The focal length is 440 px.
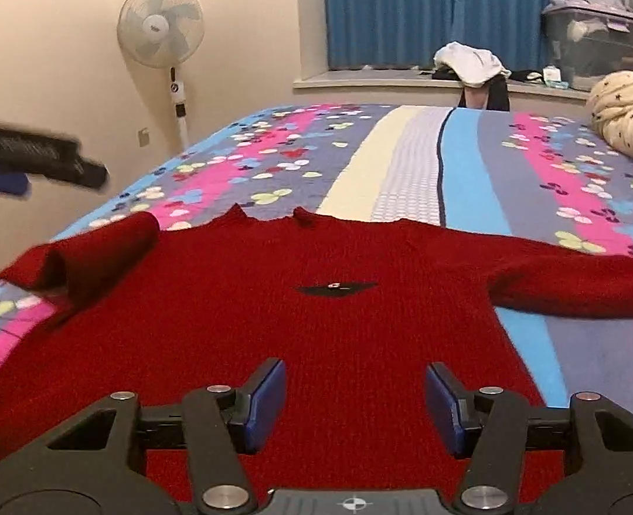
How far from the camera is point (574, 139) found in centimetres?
114.8

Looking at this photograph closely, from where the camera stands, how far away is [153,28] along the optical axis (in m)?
1.723

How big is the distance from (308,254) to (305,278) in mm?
56

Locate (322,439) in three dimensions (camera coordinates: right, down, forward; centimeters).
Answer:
(0.3, 12.8, 29.3)

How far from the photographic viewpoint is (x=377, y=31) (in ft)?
7.967

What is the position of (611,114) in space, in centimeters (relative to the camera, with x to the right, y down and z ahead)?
(87.5, -44.2, 105.7)

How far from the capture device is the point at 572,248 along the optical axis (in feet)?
1.767

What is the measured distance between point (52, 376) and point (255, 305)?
22.0cm

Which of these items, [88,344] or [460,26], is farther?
[460,26]

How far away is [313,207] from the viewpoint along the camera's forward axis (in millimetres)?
707

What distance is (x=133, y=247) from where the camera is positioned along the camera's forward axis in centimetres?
52.8

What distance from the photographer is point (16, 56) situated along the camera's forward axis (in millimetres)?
1224

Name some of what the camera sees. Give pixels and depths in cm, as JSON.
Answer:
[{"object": "standing fan", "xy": [162, 26], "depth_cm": 172.5}, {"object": "small red knitted sweater", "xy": [302, 325], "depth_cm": 40.8}]

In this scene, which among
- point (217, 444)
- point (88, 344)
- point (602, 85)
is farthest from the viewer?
point (602, 85)

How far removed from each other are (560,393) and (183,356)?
0.327 m

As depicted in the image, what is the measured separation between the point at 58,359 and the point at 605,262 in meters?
0.615

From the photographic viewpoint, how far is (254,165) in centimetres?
95.5

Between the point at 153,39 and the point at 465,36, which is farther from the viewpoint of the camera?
the point at 465,36
